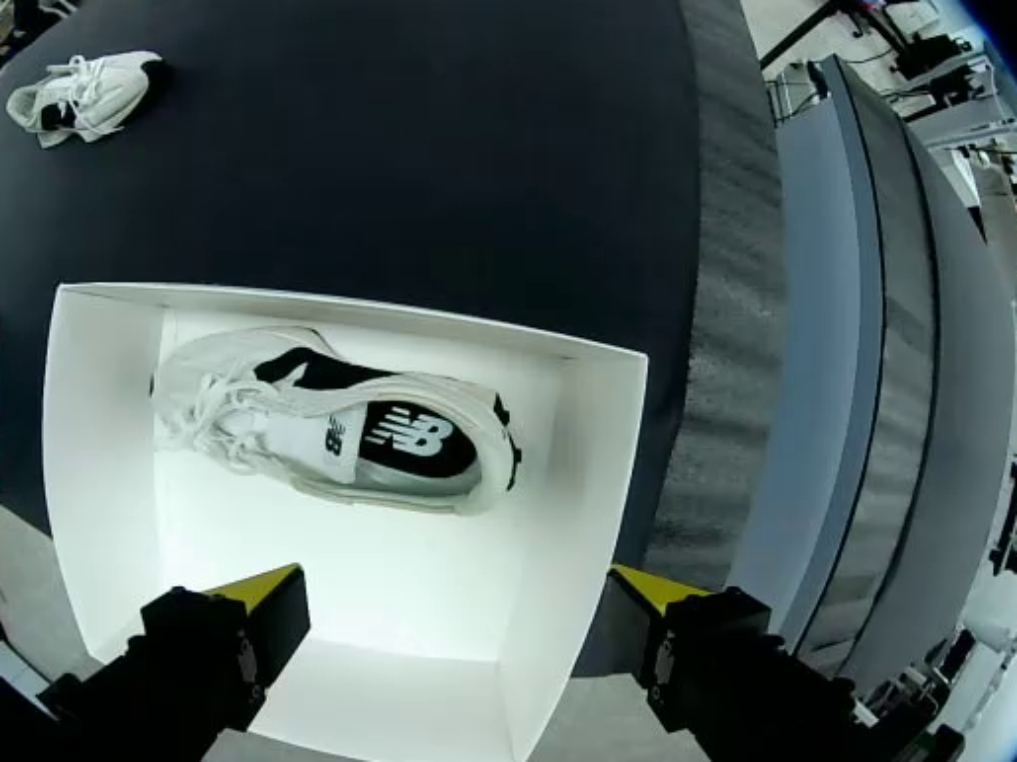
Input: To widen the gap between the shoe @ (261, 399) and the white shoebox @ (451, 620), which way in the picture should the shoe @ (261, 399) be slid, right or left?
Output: left
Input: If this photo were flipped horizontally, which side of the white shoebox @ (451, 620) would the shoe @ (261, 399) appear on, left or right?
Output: right
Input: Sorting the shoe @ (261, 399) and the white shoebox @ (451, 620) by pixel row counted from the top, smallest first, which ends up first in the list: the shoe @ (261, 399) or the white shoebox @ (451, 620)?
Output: the shoe
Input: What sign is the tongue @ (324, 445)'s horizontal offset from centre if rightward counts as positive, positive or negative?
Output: negative
